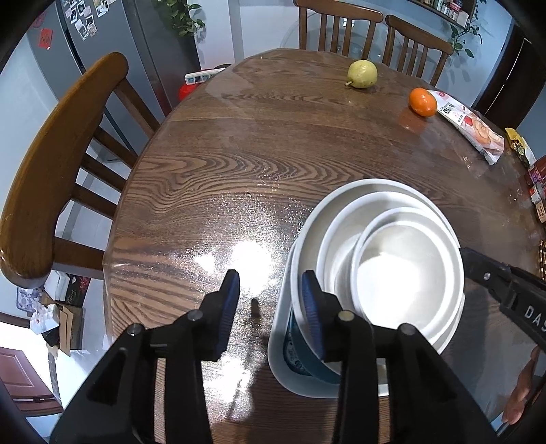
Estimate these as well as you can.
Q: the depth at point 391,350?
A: About 6.3 cm from the camera.
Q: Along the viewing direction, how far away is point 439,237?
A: 11.5 cm, roughly.
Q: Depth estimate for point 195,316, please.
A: 7.7 cm from the camera.
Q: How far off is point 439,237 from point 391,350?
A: About 9.6 cm, straight-line.
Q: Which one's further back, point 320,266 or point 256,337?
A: My answer is point 256,337.
